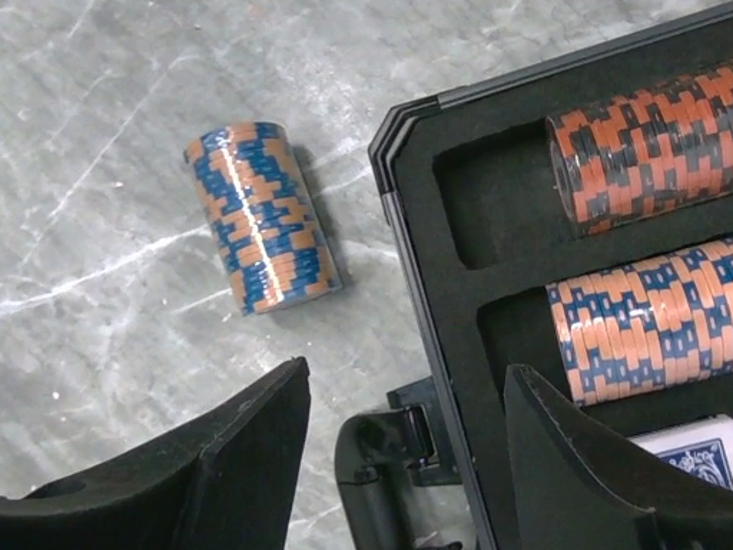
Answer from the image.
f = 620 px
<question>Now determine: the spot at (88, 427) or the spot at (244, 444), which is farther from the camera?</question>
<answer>The spot at (88, 427).</answer>
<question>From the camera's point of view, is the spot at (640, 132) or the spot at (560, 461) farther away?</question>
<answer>The spot at (640, 132).</answer>
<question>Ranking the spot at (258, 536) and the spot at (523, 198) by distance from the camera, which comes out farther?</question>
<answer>The spot at (523, 198).</answer>
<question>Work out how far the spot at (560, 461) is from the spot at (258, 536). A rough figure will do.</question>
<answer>Approximately 53 mm.</answer>
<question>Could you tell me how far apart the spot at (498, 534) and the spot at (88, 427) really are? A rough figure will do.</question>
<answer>Approximately 192 mm.</answer>
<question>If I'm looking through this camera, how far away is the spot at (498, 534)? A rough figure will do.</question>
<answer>Approximately 192 mm.</answer>
